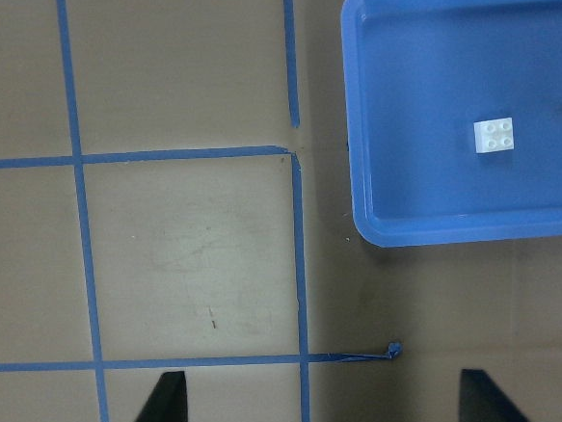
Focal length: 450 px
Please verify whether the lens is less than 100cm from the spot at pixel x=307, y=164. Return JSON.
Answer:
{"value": true}
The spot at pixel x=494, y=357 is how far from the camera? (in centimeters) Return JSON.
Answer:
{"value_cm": 50.8}
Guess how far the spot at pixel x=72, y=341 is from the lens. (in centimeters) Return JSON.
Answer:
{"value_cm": 52.5}
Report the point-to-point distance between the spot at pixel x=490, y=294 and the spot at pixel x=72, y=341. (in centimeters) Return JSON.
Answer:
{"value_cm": 48.3}
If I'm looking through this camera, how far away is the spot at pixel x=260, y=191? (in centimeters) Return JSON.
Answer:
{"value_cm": 49.6}
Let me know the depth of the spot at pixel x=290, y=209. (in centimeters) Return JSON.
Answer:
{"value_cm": 49.7}
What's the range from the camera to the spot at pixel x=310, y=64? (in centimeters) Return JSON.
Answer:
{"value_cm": 47.7}
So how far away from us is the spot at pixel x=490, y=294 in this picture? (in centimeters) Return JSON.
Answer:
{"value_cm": 49.9}
